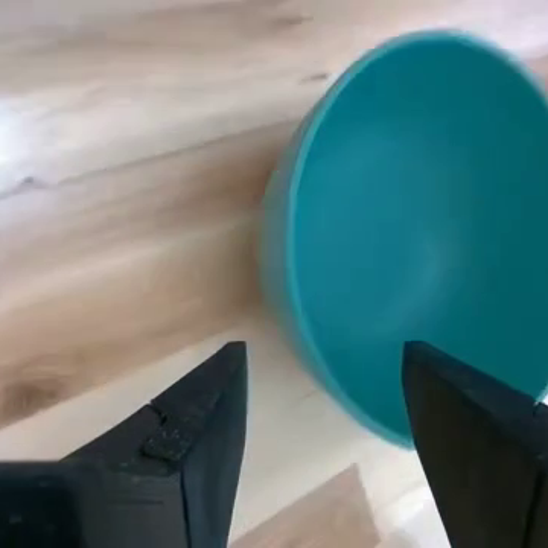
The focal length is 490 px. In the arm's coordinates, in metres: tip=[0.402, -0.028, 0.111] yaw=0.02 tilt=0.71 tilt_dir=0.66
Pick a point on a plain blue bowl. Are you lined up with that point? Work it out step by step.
Plain blue bowl: at (426, 250)
Spot straight below the gripper: (143, 336)
Offset right in the image: about 0.138 m
Offset up in the image: about 0.041 m
Image right, in the arm's axes = (cos(yaw), sin(yaw)) = (cos(0.02), sin(0.02)) = (1.000, 0.020)
Image up, in the arm's axes = (-sin(yaw), cos(yaw)) = (-0.020, 1.000)
Move = offset right * image right + offset up * image up = 0.138 * (1.000, 0.020) + 0.041 * (-0.020, 1.000) = (0.137, 0.044) m
New position = tip + move = (0.402, -0.028) + (0.137, 0.044) = (0.539, 0.016) m
Length of the move = sqrt(0.137^2 + 0.044^2) = 0.144 m
Lined up (within 0.02 m)? 0.144 >= 0.02, so no
